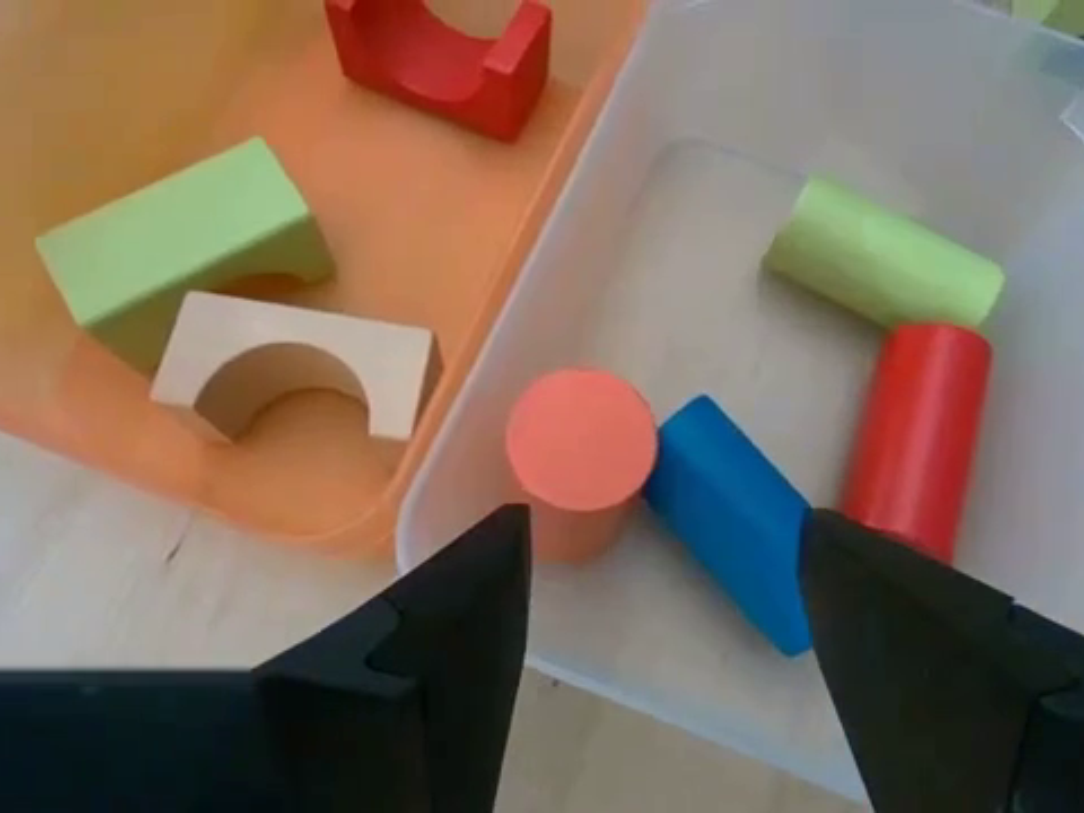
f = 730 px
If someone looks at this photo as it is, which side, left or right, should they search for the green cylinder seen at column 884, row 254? right
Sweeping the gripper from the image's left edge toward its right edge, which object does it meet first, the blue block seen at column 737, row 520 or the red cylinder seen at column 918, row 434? the blue block
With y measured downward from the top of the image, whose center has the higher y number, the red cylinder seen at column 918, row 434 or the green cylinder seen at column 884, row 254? the red cylinder
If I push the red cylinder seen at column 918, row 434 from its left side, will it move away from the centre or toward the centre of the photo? away from the centre
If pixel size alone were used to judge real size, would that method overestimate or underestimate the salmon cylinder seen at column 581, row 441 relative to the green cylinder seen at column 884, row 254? overestimate
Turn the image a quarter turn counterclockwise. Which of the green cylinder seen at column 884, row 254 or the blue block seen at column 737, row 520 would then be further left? the green cylinder
